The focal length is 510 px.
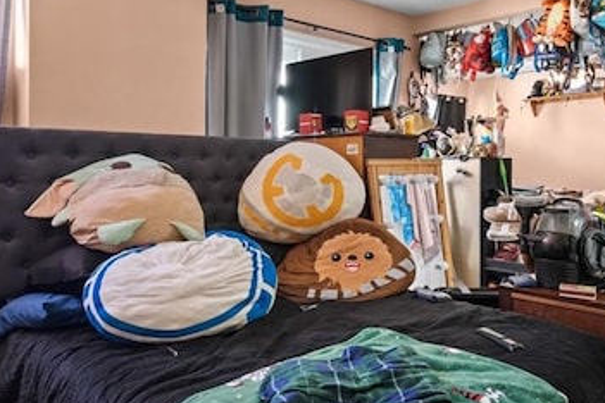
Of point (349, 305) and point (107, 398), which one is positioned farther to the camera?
point (349, 305)

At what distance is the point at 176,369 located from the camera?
53.8 inches

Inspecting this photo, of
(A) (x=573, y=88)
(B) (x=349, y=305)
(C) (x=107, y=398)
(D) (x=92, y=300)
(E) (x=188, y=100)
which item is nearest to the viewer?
(C) (x=107, y=398)

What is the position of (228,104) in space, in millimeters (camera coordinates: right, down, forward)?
(-474, -653, 3464)

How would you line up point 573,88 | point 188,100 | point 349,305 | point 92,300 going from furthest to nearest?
1. point 573,88
2. point 188,100
3. point 349,305
4. point 92,300

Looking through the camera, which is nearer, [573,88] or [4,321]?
[4,321]

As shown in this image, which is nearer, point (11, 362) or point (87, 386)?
point (87, 386)

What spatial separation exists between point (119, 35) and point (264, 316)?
185cm

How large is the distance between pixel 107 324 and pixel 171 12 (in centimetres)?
204

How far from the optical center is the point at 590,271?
5.49ft

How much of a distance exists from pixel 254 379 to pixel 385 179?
189 centimetres

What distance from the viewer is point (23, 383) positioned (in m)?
1.68

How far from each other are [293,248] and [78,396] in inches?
42.8

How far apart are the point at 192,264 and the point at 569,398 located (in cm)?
118

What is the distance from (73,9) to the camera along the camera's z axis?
270 centimetres

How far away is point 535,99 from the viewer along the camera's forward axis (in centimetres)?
613

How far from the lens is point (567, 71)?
12.1ft

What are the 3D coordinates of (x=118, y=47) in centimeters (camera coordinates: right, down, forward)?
(-96, -83, 284)

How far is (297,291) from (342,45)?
9.25 ft

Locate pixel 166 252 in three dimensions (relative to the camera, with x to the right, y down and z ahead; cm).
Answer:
(-44, 17, 177)

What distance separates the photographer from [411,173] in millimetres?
3075

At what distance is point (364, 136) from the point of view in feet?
9.18

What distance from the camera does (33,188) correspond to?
7.04ft
